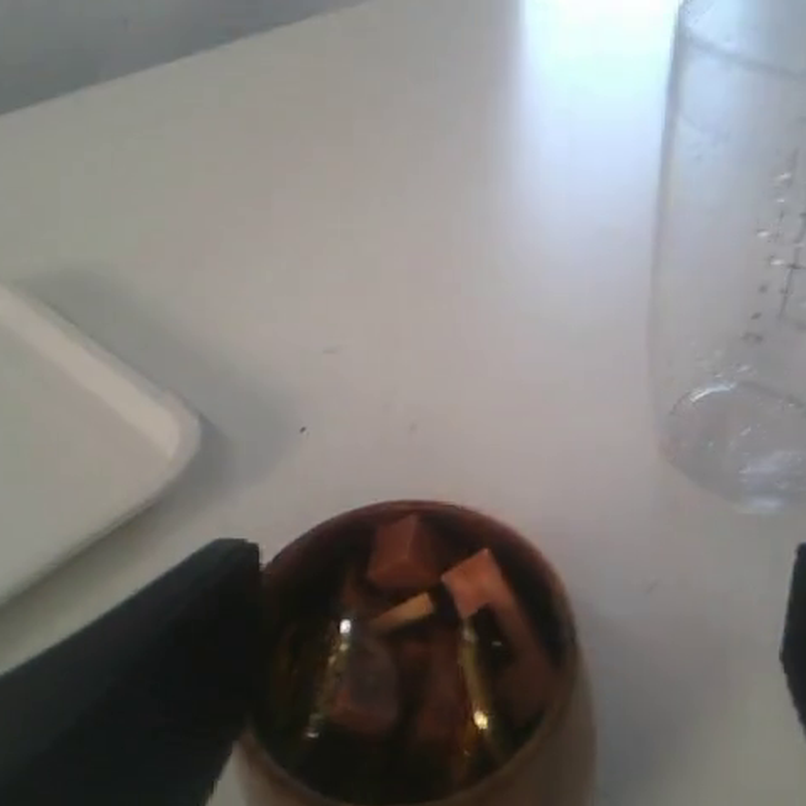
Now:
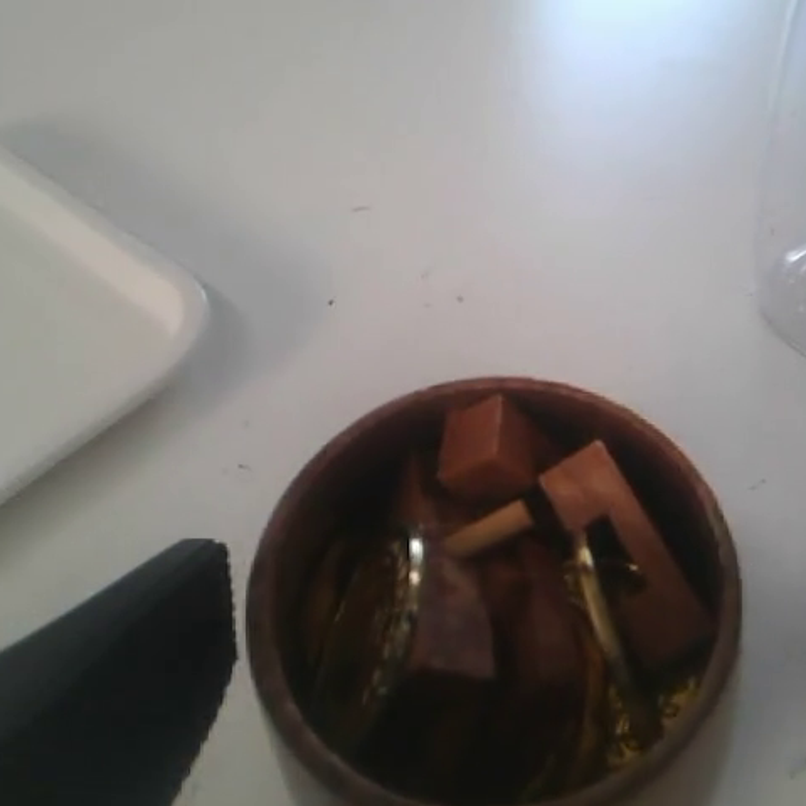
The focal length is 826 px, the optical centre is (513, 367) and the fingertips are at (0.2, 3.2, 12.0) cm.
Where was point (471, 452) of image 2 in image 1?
[390, 557]
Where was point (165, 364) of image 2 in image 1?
[160, 481]
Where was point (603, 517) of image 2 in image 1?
[487, 605]
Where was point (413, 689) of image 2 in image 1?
[336, 726]
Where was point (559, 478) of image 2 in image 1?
[456, 577]
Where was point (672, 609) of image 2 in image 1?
[534, 675]
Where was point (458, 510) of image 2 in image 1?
[381, 600]
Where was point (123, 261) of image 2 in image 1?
[131, 394]
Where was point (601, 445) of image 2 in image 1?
[488, 552]
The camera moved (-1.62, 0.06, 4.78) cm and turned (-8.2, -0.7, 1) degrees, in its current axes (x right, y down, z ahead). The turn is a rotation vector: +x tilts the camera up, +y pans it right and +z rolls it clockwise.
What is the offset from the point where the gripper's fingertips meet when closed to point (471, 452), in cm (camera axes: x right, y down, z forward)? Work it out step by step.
Same point in image 1: (390, 557)
Lens distortion: small
Without the rotation = (390, 557) rotated by (8.2, 0.7, -1) degrees = (405, 437)
Disparity in x = 405 - 471 = -66 px
Pixels from centre = 405 - 513 = -108 px
Depth = (focal length × move right - pixels from centre × move ahead) / disparity = (826 × (-1.62) - (-108) × 4.78) / (-66) = (-1338.12 - (-516.24)) / (-66) = -821.88 / (-66) = 12.5 cm
Right of the camera = (x - centre x) × depth / focal length = (471 - 513) × 12.5 / 826 = -0.6 cm
Down from the camera = (y - centre y) × depth / focal length = (452 - 367) × 12.5 / 826 = 1.3 cm
From the fingertips = (right, down, depth) - fingertips = (-0.6, 1.3, 12.5) - (0.2, 3.2, 12.0) = (-0.8, -1.9, 0.5) cm
Between the fingers? maybe
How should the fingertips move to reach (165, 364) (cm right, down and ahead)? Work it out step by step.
Same point in image 1: (160, 481)
Lens distortion: small, but the parallax is too slight for a reliable depth
Depth by eye ≈ 21.6 cm
Right of the camera = (x - centre x) × depth / focal length = (165 - 513) × 21.6 / 826 = -9.1 cm
Down from the camera = (y - centre y) × depth / focal length = (364 - 367) × 21.6 / 826 = -0.1 cm
From the fingertips = (right, down, depth) - fingertips = (-9.1, -0.1, 21.6) - (0.2, 3.2, 12.0) = (-9.3, -3.3, 9.6) cm
Between the fingers? no
